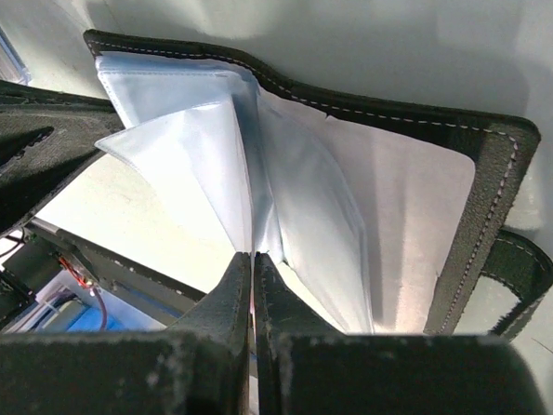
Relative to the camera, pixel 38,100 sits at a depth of 15.9 centimetres.
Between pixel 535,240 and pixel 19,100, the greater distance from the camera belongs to pixel 19,100.
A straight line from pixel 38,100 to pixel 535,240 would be 18.3 centimetres long.
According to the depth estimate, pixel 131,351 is 3.3 centimetres from the camera.
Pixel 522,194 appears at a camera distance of 10.6 centimetres.
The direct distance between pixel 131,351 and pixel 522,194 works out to 10.6 centimetres.
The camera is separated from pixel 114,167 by 24.5 centimetres.
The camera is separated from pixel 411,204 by 12.3 centimetres.
